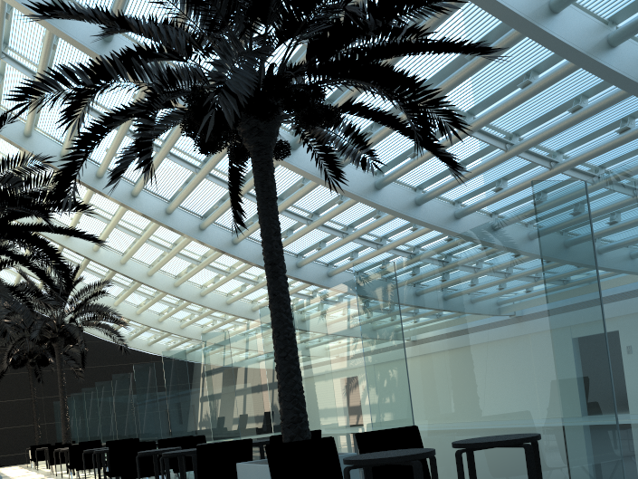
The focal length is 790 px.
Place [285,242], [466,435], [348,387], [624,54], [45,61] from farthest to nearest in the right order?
[285,242]
[45,61]
[624,54]
[348,387]
[466,435]

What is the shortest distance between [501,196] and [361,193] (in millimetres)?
2674

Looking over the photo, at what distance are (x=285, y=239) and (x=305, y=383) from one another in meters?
9.56

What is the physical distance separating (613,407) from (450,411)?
2.14 meters

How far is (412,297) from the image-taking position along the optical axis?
27.6 feet

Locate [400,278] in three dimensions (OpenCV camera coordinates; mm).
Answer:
(877, 425, 8625)

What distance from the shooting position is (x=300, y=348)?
36.0 feet

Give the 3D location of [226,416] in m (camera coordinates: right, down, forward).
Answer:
(-1.59, 3.02, 13.32)

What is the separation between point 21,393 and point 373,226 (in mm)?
23904

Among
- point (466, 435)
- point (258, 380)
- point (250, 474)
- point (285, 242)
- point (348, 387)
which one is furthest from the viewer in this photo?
point (285, 242)

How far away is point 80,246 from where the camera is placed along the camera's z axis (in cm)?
2549

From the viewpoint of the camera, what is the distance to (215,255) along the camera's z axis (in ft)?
73.8

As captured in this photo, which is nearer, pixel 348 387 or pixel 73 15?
pixel 73 15

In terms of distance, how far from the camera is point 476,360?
742 cm

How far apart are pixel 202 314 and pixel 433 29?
19945mm

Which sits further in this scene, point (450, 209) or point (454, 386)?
point (450, 209)

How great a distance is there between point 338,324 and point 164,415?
31.0 feet

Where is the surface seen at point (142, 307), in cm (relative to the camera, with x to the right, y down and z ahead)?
(-694, 263, 3077)

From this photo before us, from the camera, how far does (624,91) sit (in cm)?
1114

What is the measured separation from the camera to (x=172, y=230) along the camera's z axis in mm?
20712

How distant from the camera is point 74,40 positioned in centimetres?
1426

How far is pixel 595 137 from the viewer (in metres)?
13.7

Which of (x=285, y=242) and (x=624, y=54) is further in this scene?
(x=285, y=242)
